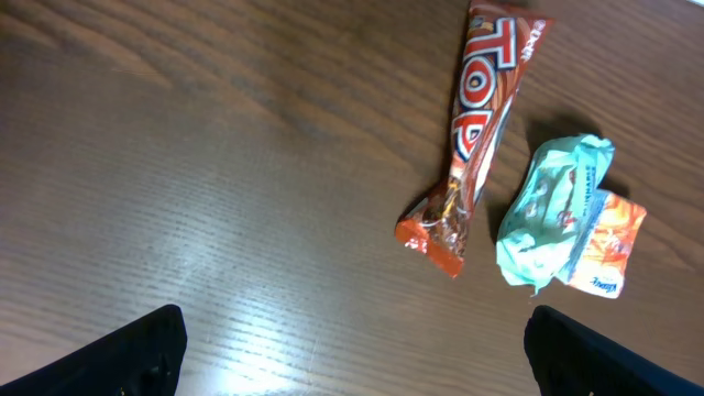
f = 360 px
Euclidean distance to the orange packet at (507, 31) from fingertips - 20.3 cm
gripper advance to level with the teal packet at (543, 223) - 14.2 cm
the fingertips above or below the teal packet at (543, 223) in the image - below
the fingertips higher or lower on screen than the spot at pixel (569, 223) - lower
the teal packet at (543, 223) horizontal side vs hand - right
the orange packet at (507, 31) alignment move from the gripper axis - right by 9.3 cm / up by 6.9 cm
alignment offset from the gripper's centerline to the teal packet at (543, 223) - right by 13.1 cm / down by 5.1 cm
